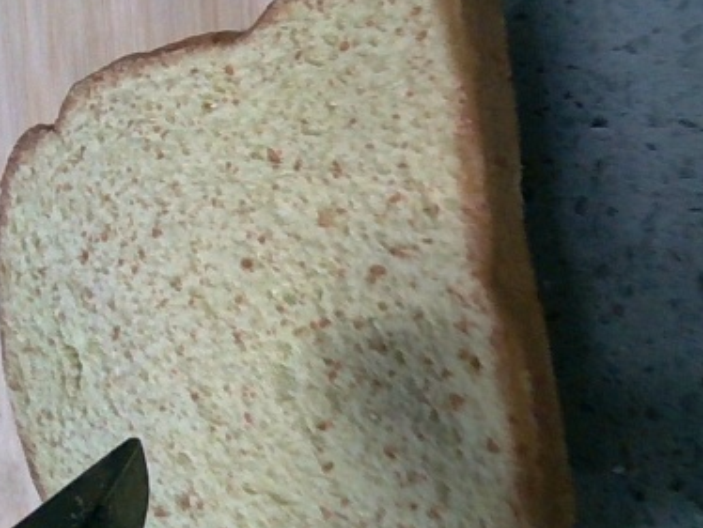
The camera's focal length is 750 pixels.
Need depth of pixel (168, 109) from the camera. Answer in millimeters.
Around 152 millimeters
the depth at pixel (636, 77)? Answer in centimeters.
Around 12.4 centimeters
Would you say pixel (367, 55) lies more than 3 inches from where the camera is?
Yep
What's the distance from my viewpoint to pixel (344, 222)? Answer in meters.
Around 0.128 meters
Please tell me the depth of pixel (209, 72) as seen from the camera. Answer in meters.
Around 0.145 meters
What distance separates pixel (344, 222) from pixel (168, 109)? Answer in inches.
Around 1.9 inches
